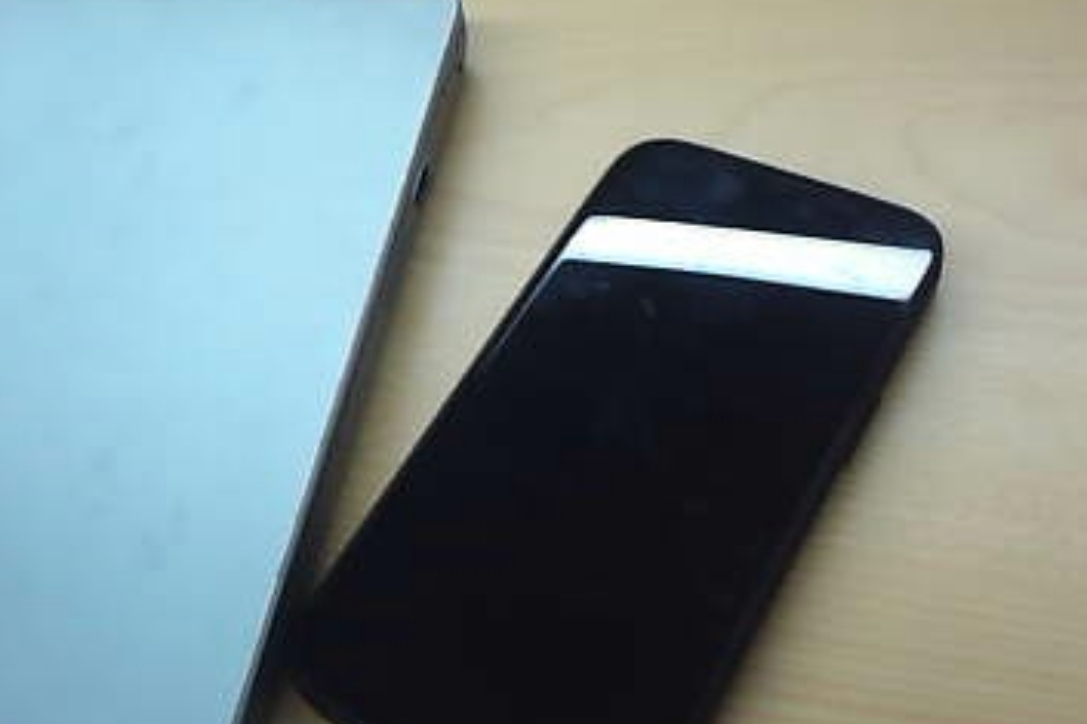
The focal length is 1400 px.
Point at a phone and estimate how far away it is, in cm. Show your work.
Position in the image: (531, 626)
Opposite edges: (455, 391), (787, 561)
Span in pixels = sqrt((787 - 455)^2 + (561 - 391)^2) = 373 px
True span: about 7.8 cm
Depth = focal length * true span / span in pixels = 1400 * 7.8 / 373 = 29.3 cm
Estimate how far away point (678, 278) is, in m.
0.32
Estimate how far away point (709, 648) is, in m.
0.26
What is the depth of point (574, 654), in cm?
26.8
